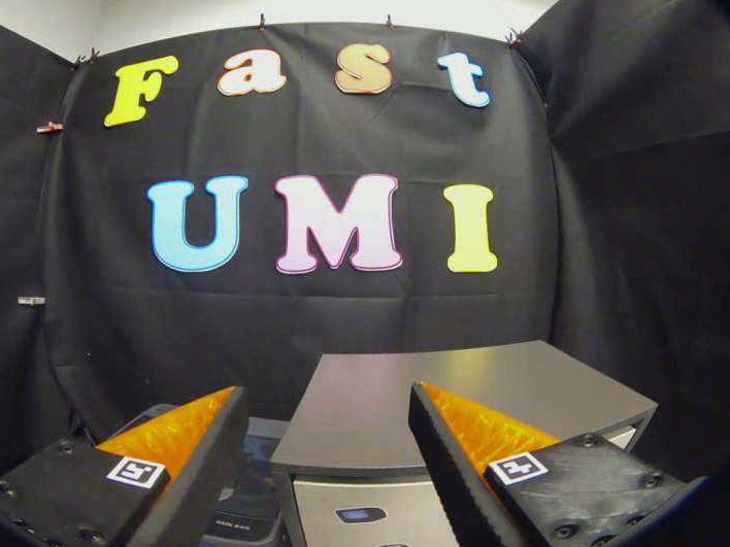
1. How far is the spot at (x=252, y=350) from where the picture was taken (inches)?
19.1 inches
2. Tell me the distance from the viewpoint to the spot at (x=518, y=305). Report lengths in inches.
20.8 inches
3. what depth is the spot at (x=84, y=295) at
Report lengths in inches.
17.9 inches
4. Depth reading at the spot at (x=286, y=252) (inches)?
19.0 inches
